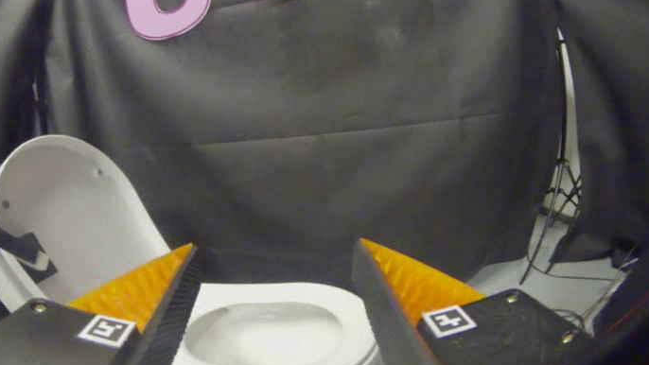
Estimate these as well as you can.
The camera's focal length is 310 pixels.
**What distance separates the spot at pixel (506, 141) from the camera in cm? Round it.**
Around 79 cm

**Who's farther from the camera here, the spot at pixel (219, 195) or the spot at pixel (290, 0)?**
The spot at pixel (219, 195)

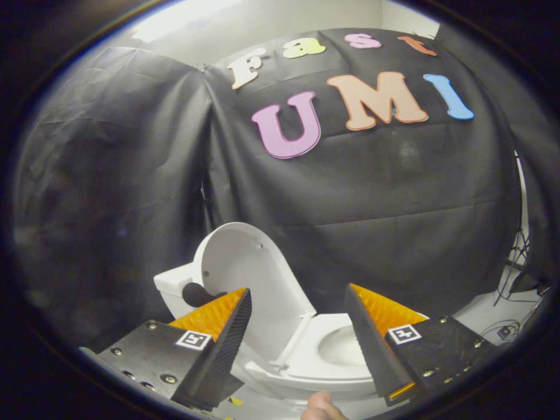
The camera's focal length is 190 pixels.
**What distance separates the spot at pixel (353, 206) from the camera in cm? Round it.**
Around 76 cm

**Who's farther from the camera here, the spot at pixel (456, 208) or the spot at pixel (166, 248)?**
The spot at pixel (166, 248)

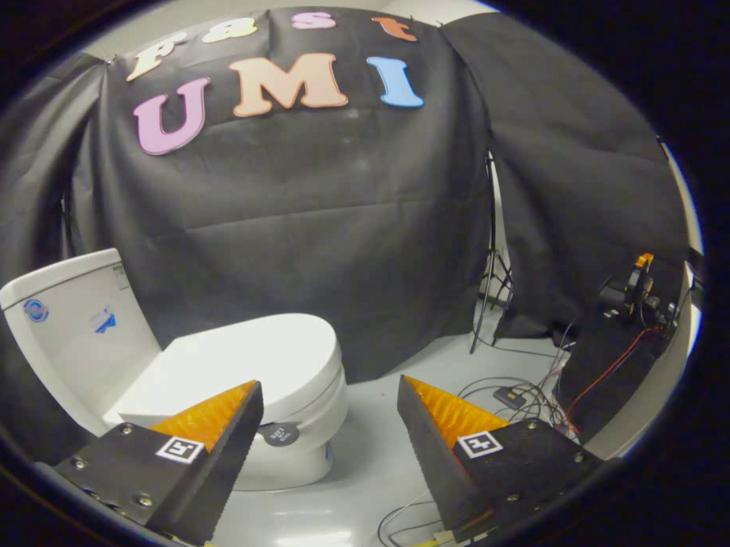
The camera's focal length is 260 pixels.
**What distance separates the spot at pixel (209, 261) from the camera in cm? Round it.**
Around 77 cm

